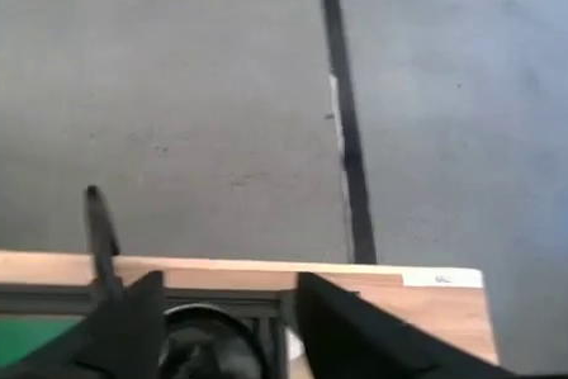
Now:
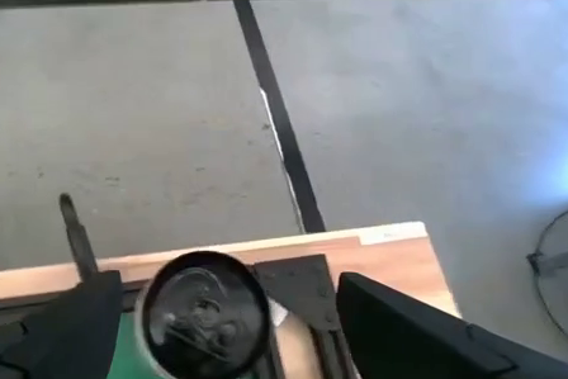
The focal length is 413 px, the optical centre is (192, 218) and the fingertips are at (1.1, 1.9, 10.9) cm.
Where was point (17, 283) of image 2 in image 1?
[30, 269]
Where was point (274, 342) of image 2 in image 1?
out of view
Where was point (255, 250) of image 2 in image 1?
[287, 272]
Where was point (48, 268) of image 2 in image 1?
[63, 256]
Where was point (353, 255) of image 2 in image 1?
[391, 295]
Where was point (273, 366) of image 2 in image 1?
out of view
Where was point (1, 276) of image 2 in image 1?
[18, 259]
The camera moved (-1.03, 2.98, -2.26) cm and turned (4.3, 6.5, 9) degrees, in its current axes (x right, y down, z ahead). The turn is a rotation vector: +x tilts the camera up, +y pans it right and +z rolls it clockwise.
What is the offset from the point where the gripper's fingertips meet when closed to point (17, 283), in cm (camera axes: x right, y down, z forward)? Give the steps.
Match in image 1: (30, 269)
Lens distortion: small
Without the rotation = (30, 269) rotated by (-4.3, -6.5, -9) degrees = (-16, 335)
Parallax in y = 335 - 283 = 52 px
Pixels from centre = 335 - 218 = 117 px
Depth = (focal length · move down - pixels from centre · move ahead) / parallax = (413 · 2.98 - 117 · (-2.26)) / 52 = (1230.74 - (-264.42)) / 52 = 1495.16 / 52 = 28.8 cm
Right of the camera ≈ -12.3 cm
Down from the camera ≈ 4.6 cm
Offset = (right, down, depth) - fingertips = (-12.3, 4.6, 28.8) - (1.1, 1.9, 10.9) = (-13.4, 2.7, 17.9) cm
Between the fingers? no
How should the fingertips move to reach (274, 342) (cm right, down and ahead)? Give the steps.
Match in image 1: out of view, so can't triangulate
Depth ≈ 30.3 cm
Right of the camera = (x - centre x) · depth / focal length = (274 - 192) · 30.3 / 413 = 6.0 cm
Down from the camera = (y - centre y) · depth / focal length = (342 - 218) · 30.3 / 413 = 9.1 cm
Offset = (right, down, depth) - fingertips = (6.0, 9.1, 30.3) - (1.1, 1.9, 10.9) = (4.9, 7.2, 19.4) cm
Between the fingers? no
